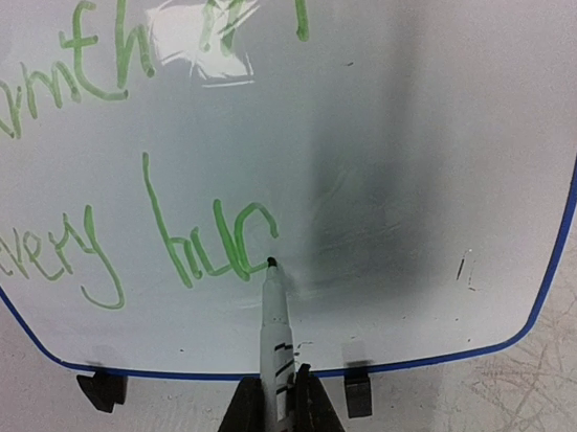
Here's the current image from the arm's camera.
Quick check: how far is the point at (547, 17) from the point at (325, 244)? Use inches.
About 4.6in

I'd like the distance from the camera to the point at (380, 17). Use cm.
About 9.3cm

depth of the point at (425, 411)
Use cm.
About 18.0cm

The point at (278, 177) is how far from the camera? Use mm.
About 122mm

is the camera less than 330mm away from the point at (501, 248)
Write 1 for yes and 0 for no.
1

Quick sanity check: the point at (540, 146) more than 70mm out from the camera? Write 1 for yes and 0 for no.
1

